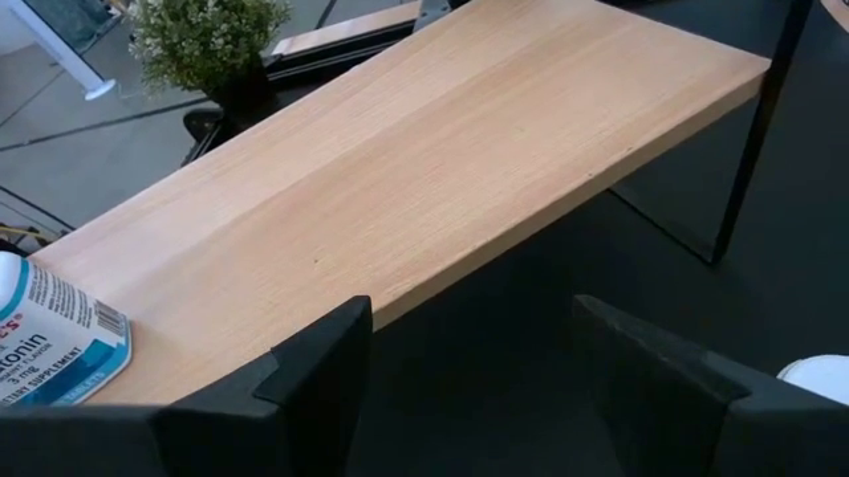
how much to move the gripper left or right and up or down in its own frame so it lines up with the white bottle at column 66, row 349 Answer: 15.6 centimeters to the left, then 4.3 centimeters down
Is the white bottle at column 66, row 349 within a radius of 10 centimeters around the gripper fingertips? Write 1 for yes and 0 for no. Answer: 0
